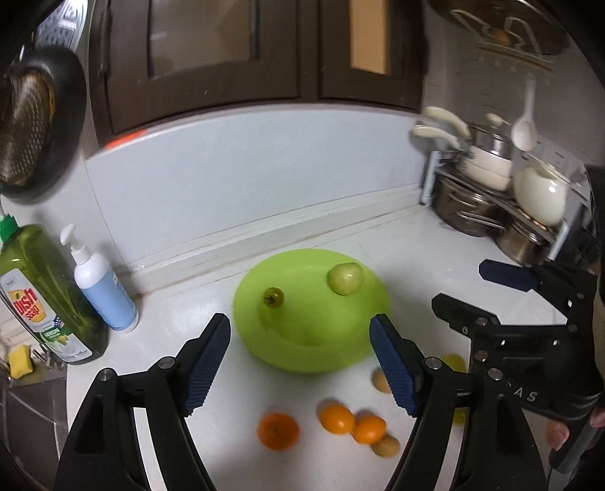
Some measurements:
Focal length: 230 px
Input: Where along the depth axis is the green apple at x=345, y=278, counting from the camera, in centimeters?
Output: The depth is 32.2 cm.
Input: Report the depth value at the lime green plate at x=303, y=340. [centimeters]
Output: The lime green plate at x=303, y=340 sits about 28.5 cm away.
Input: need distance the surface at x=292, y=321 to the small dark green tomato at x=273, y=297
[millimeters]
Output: The distance is about 42 mm.
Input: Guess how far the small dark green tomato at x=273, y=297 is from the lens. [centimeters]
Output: Roughly 31.4 cm from the viewpoint.
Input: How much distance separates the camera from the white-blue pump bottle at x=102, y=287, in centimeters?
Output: Looks like 22.1 cm.
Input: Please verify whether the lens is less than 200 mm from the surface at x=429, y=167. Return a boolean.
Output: False
